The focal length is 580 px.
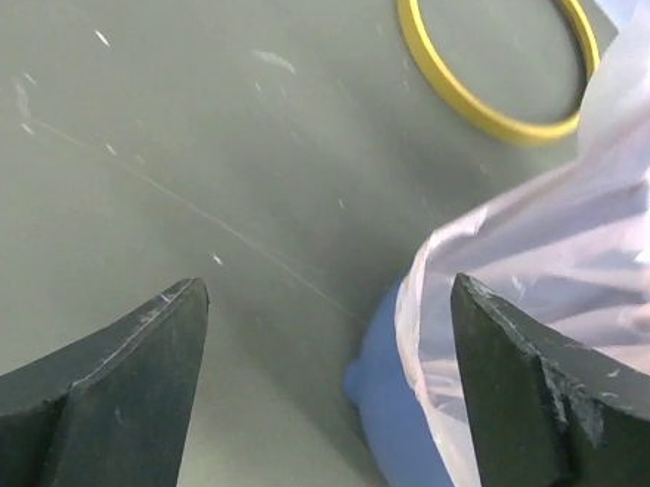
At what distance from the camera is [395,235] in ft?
1.58

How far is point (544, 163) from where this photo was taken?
57.9 cm

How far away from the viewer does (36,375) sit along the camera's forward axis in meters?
0.09

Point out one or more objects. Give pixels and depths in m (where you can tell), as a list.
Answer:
- bag (610, 232): 0.193 m
- ring (408, 11)
- bin (411, 446): 0.378 m

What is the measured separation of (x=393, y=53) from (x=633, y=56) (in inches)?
13.01

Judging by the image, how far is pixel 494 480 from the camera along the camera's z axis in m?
0.12

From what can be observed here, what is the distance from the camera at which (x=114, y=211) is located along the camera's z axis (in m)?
0.39

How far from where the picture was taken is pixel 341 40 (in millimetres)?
515

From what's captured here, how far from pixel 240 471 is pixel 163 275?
13.9 centimetres

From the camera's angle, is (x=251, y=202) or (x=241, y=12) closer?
(x=251, y=202)

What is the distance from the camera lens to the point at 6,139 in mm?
376

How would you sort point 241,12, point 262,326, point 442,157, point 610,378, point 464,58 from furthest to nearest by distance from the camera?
point 464,58
point 442,157
point 241,12
point 262,326
point 610,378

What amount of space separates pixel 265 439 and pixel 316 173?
0.672 ft

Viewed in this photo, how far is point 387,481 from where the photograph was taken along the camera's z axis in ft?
1.38

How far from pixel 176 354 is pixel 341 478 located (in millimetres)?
321

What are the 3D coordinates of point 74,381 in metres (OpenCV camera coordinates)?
(-0.036, 0.020, 0.083)

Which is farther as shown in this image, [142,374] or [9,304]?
[9,304]

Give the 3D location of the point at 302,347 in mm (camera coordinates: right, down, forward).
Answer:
(-17, 75, 422)
